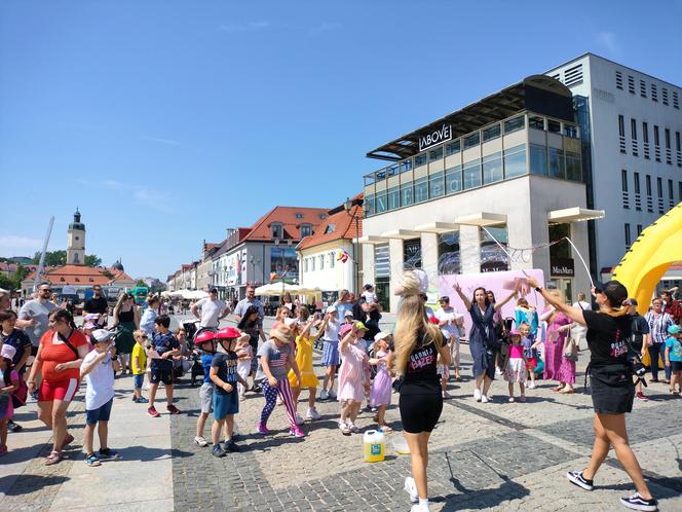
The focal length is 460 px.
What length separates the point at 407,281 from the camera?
3.98 m

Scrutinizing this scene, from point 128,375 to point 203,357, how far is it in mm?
6826

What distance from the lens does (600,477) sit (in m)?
4.50

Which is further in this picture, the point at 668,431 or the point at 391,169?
the point at 391,169

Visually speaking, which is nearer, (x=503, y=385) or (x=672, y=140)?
(x=503, y=385)

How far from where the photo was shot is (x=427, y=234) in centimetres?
3262

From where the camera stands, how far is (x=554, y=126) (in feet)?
87.4

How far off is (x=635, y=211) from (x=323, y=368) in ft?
87.4

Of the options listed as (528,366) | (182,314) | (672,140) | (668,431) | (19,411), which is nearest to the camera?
(668,431)

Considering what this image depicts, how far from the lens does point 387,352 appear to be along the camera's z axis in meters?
6.07

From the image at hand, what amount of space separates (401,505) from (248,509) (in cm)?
136

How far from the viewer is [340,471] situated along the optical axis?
4848 mm

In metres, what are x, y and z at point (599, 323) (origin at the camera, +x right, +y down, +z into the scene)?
(2.29, 0.60, 4.04)

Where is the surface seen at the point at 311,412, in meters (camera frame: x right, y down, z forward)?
(-0.46, 2.45, 7.12)

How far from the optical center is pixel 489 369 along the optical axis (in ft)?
25.7

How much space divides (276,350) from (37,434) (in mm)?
3577

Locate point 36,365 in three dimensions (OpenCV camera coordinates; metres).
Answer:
(-3.70, 1.33, 5.53)

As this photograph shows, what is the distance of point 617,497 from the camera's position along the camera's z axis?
405 centimetres

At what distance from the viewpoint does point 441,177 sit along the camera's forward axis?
103 ft

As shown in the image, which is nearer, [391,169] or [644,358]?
[644,358]

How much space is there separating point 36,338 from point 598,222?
2893 centimetres

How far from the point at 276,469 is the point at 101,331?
8.42 feet

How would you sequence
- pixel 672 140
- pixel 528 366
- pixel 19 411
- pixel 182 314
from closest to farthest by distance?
pixel 19 411 → pixel 528 366 → pixel 672 140 → pixel 182 314
